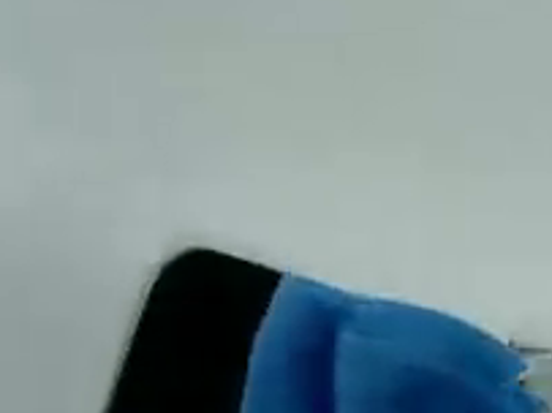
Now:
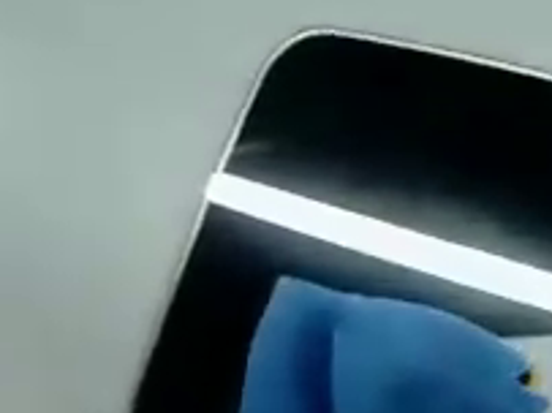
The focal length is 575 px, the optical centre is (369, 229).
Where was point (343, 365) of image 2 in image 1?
on the gripper
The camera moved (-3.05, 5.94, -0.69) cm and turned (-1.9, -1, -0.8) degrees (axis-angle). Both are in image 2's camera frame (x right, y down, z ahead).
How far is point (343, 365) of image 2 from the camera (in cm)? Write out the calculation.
Match in image 1: it moves with the camera, so can't triangulate
Depth ≈ 10.8 cm
